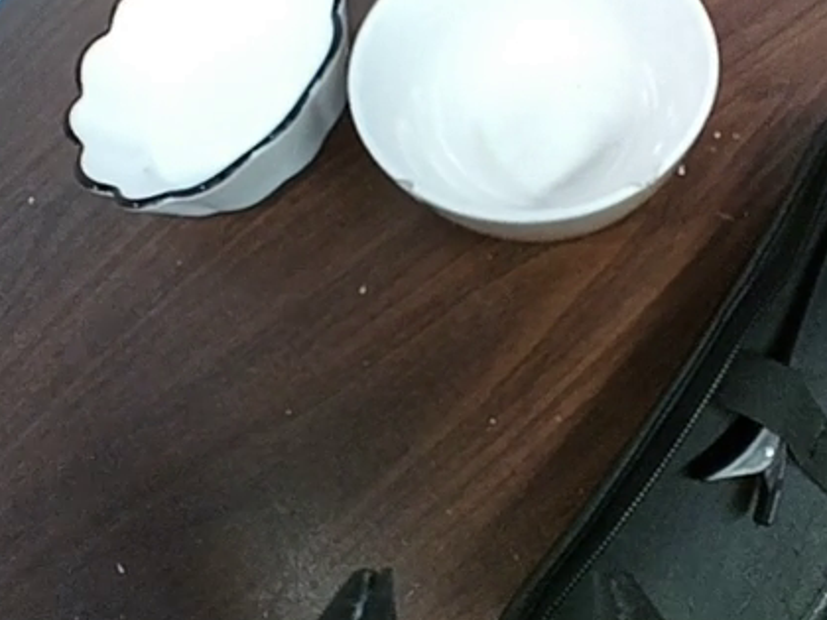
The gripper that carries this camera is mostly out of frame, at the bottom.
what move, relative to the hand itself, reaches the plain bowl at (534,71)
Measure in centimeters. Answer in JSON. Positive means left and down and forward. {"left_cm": -1.7, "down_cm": -5.0, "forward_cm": 19.9}
